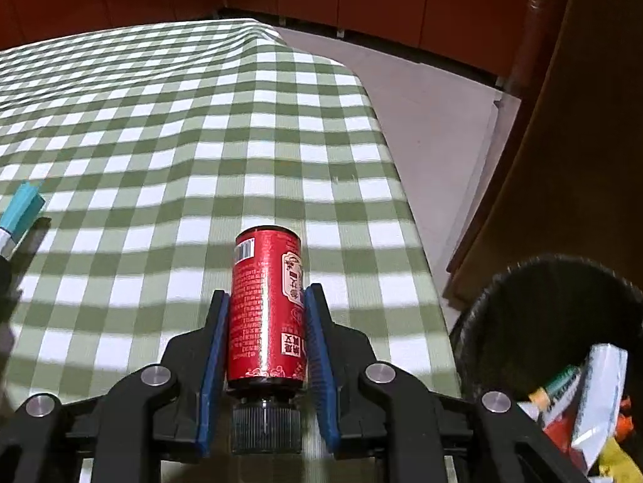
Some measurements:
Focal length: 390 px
Query: Width of the red label please. Roughly is fine. Tell me briefly.
Result: The width across the red label works out to 0.02 m.
